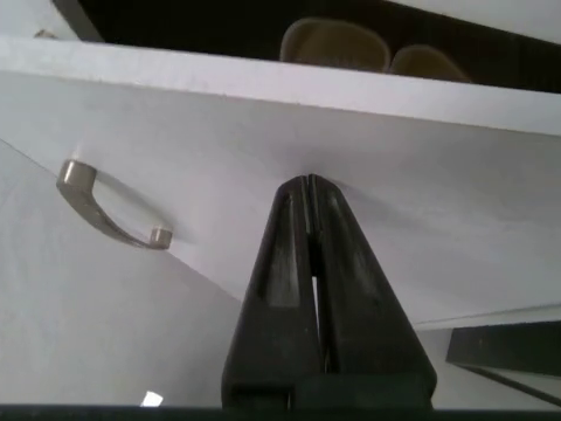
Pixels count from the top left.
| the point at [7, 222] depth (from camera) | 107 cm |
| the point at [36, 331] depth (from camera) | 99 cm |
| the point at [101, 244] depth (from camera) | 102 cm |
